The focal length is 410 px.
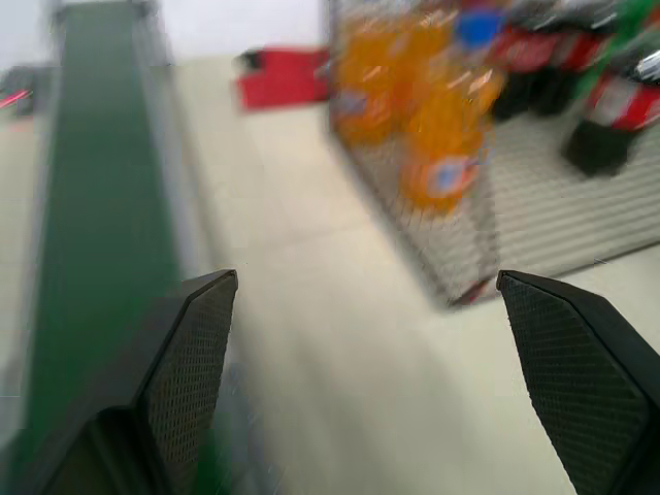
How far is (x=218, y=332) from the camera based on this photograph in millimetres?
90

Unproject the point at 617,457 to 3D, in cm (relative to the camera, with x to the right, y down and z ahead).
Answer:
(4.5, 3.2, 6.2)

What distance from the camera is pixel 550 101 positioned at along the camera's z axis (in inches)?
18.31

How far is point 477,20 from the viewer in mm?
265

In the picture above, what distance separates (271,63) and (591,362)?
605 mm

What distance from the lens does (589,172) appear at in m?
0.401

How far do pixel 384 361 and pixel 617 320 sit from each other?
0.691 feet

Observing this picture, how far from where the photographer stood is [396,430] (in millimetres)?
240

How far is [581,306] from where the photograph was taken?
7.5cm

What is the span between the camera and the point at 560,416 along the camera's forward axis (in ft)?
0.254

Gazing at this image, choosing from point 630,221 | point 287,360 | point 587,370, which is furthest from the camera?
point 630,221

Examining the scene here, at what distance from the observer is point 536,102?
1.545 feet

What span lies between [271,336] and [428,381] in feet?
0.354

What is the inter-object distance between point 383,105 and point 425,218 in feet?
0.412

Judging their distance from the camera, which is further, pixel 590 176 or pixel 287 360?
pixel 590 176

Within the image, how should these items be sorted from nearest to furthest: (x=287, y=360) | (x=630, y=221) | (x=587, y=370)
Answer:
(x=587, y=370) < (x=287, y=360) < (x=630, y=221)

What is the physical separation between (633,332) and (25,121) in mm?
557

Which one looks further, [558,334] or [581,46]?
[581,46]

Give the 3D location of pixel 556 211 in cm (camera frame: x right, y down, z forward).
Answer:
(21.0, -3.5, 37.6)

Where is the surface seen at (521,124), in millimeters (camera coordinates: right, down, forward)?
(227, -148, 480)

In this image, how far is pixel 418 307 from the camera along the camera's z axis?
300 mm

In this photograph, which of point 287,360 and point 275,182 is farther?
point 275,182

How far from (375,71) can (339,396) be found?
0.288m
